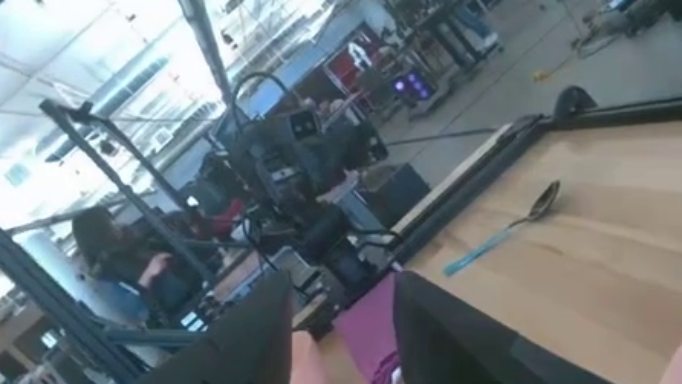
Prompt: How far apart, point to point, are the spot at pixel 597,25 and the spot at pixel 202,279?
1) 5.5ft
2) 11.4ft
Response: 2

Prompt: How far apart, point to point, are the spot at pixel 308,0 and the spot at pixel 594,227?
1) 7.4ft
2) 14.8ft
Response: 2

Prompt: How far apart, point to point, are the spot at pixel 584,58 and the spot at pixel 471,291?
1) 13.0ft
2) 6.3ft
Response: 1

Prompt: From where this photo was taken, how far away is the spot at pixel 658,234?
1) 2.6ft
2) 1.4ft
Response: 2

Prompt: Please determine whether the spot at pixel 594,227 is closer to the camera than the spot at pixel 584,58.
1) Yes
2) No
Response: 1

